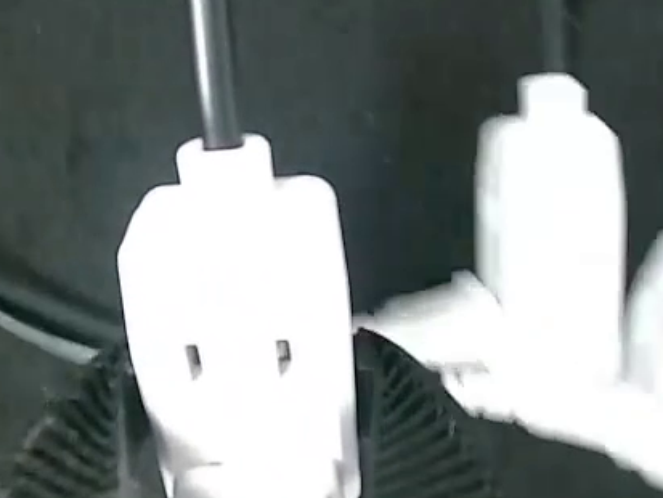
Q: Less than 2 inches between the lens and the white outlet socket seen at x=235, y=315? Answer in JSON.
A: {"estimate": false}
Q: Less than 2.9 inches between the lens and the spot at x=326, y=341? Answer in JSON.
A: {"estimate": false}
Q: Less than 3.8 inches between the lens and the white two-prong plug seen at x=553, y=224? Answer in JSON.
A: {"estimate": false}
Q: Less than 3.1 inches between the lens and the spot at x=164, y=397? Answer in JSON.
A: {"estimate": false}
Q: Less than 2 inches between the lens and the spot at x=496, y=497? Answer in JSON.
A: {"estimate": false}
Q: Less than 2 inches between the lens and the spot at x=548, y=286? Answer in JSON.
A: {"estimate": false}
